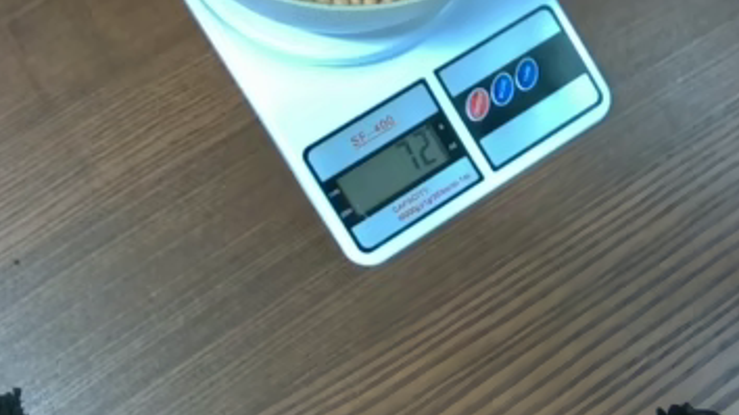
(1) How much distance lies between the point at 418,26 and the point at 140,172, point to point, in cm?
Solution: 14.6 cm.
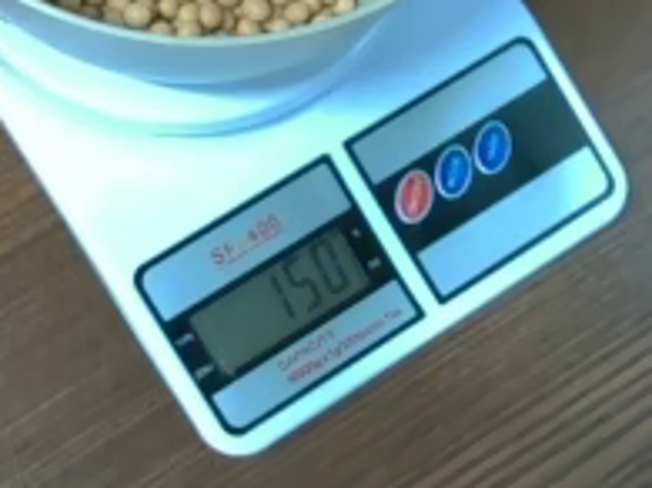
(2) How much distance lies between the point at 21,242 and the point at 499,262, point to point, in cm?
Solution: 14.3 cm.
